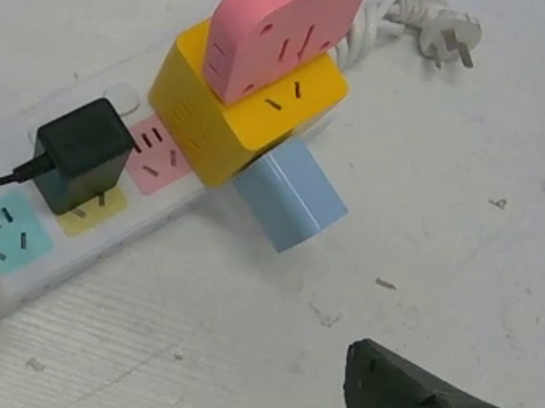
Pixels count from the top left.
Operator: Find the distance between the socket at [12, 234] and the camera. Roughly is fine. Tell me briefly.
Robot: It's about 31 cm away.
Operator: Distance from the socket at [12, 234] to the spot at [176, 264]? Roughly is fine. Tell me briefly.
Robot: Roughly 9 cm in a straight line.
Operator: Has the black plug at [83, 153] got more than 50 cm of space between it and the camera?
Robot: Nope
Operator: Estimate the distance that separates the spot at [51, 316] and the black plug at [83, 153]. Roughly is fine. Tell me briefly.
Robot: Estimated: 10 cm.
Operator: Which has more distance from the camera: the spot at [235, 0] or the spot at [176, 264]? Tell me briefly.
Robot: The farther one is the spot at [176, 264].
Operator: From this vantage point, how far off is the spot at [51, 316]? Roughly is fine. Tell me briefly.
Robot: Roughly 34 cm.
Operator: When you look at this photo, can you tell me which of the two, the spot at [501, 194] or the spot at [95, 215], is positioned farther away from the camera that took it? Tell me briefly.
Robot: It would be the spot at [501, 194].
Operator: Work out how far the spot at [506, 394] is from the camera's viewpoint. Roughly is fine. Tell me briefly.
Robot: 41 cm from the camera.
